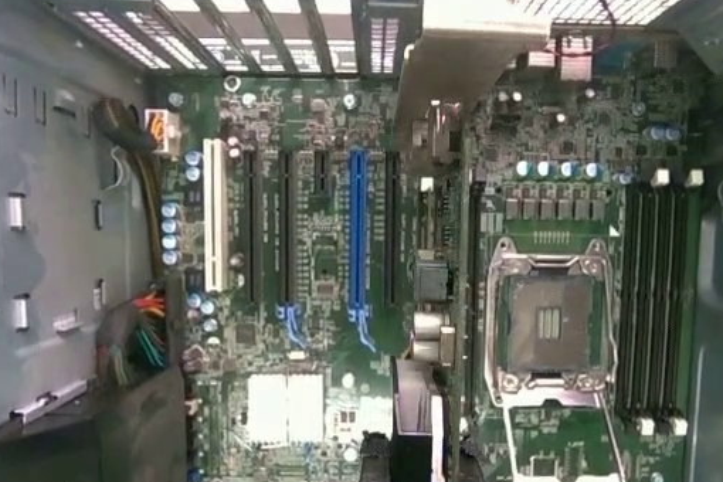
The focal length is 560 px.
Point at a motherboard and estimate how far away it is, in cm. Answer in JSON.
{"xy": [331, 262], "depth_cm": 33.1}
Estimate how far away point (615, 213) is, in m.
0.33
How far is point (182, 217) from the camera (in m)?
0.33
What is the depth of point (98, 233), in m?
0.27
